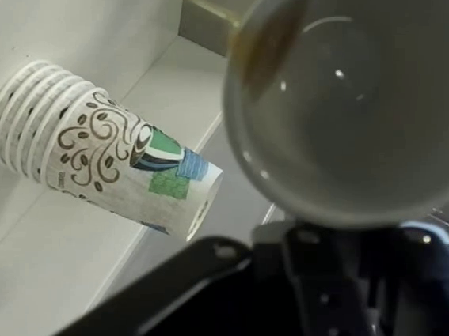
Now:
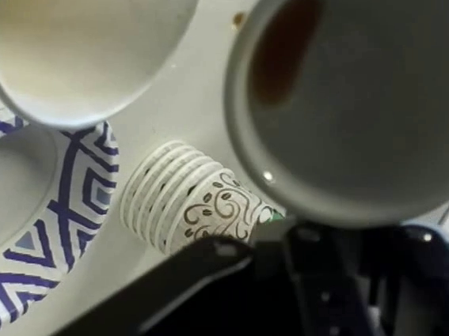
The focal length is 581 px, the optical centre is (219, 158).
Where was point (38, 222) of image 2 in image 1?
out of view
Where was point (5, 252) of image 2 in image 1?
out of view
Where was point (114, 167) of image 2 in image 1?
out of view
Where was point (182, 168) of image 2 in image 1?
[50, 90]
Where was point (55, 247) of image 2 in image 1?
out of view
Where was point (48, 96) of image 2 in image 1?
out of view
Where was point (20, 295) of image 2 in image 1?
out of view
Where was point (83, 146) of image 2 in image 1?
out of view
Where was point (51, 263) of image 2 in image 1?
out of view
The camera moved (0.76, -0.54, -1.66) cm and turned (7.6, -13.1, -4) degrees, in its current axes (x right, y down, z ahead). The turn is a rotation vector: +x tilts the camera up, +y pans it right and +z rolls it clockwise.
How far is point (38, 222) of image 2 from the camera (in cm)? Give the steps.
Same point in image 1: out of view, so can't triangulate
Estimated depth ≈ 36.8 cm
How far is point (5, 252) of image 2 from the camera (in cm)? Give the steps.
Same point in image 1: out of view, so can't triangulate
Estimated depth ≈ 35.7 cm
